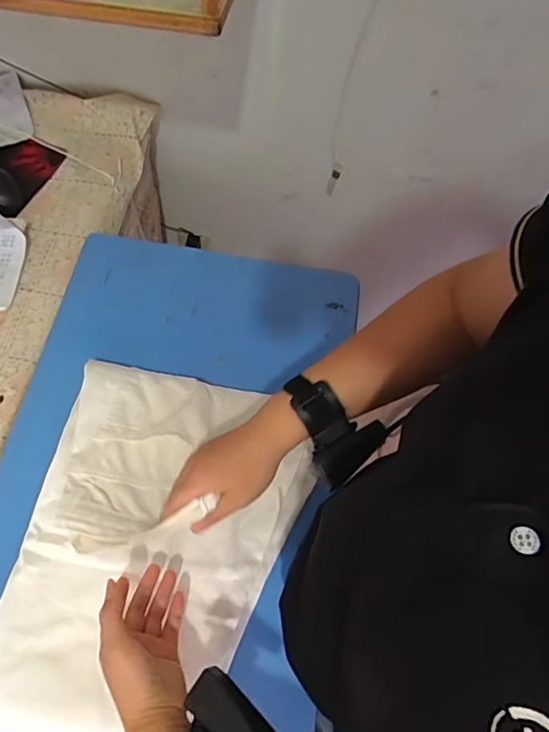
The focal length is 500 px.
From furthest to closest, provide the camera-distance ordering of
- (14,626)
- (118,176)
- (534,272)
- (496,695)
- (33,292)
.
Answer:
(118,176)
(33,292)
(14,626)
(534,272)
(496,695)

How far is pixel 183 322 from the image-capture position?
0.67m

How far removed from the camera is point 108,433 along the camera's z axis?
0.54 metres

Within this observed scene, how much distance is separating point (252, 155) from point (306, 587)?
0.83 m

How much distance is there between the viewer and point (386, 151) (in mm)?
873

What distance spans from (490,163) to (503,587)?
85.3 cm

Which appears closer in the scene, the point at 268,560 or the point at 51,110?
the point at 268,560

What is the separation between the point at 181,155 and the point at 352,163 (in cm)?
33.1

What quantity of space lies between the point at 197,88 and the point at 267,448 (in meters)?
0.68

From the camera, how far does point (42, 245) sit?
72.5 cm

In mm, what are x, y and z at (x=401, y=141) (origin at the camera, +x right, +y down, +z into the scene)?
(195, -359, 859)

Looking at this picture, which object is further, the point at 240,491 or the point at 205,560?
the point at 205,560

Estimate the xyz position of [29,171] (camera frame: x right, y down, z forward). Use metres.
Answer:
(-0.408, -0.320, 0.787)

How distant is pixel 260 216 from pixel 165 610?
2.725ft

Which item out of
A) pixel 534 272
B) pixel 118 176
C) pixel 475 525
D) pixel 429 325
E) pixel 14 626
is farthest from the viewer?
pixel 118 176

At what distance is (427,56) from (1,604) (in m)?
0.88

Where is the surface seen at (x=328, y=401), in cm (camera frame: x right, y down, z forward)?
(4.2, 3.1, 42.6)

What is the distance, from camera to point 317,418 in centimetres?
42.8

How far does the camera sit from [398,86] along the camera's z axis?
796mm

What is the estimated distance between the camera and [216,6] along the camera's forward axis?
1.486 ft

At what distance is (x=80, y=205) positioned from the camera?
76.4 cm

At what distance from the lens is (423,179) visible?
0.92 m

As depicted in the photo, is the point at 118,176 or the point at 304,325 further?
the point at 118,176
